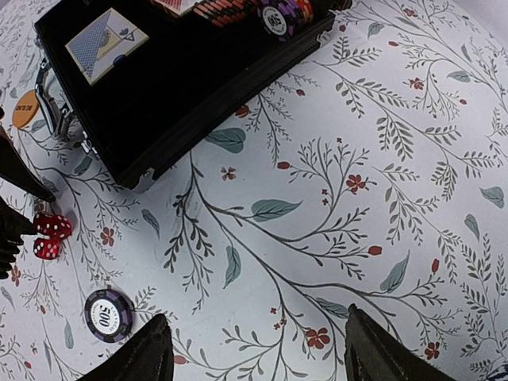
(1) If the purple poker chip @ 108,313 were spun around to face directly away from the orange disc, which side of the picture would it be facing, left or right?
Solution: Right.
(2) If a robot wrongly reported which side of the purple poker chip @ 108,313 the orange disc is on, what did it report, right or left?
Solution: Right.
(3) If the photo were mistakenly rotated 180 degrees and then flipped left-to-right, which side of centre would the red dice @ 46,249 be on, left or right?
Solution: Left.
